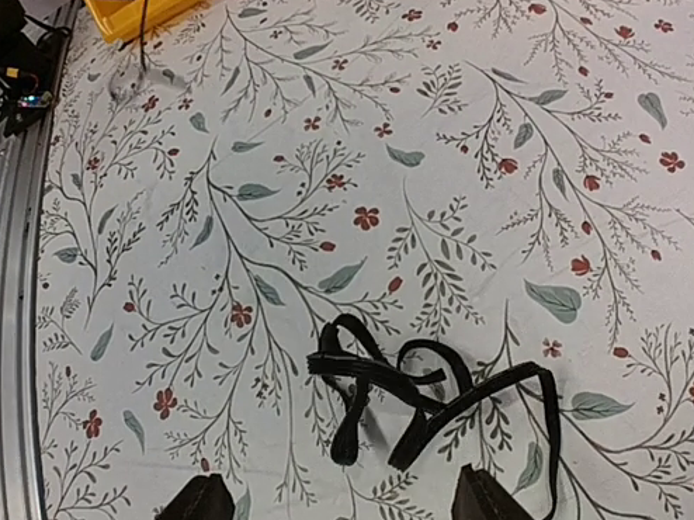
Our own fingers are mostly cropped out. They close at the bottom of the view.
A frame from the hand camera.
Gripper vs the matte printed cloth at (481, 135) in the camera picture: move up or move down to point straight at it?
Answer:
Up.
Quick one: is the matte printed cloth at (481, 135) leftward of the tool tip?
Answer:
No.
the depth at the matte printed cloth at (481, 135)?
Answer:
~29.3 centimetres.
